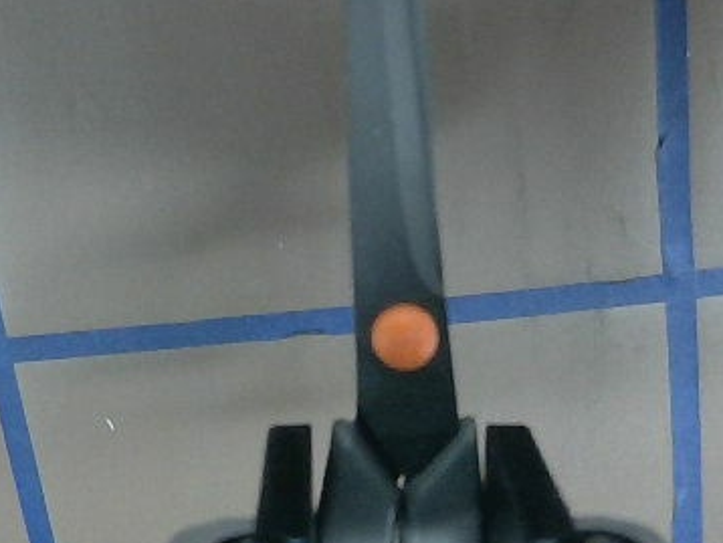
Q: i need the depth for the point at <128, 390>
Tell me briefly.
A: Roughly 0.339 m from the viewpoint.
Q: I need the actual distance from the point at <146, 174> to the point at <37, 473>, not the on-screen one. Tell me briefly.
A: Roughly 0.124 m.
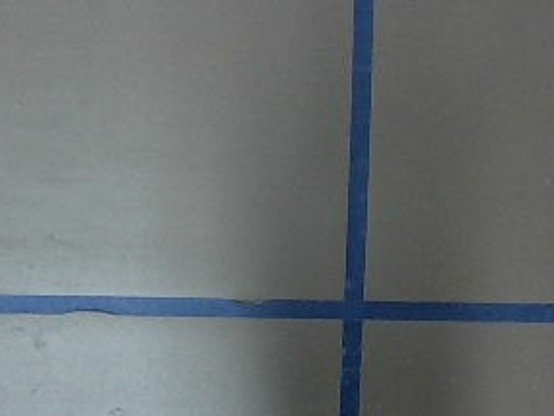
Q: i need the depth for the point at <481, 90>
Tell me briefly.
A: Roughly 0.449 m from the viewpoint.
Q: I need the actual distance from the point at <397, 212> to the point at <481, 90>, not the on-screen one. Tell me briefly.
A: Roughly 0.072 m.
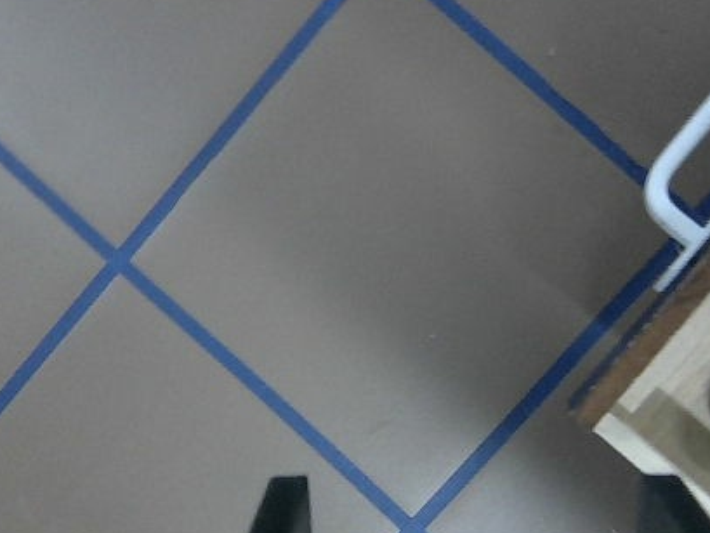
Q: i need the depth for the point at <365, 99>
Tell me briefly.
A: Roughly 0.445 m from the viewpoint.
Q: I need the actual distance from the point at <554, 433> to the point at <115, 151>, not the on-screen one. Tell me briefly.
A: Roughly 0.291 m.
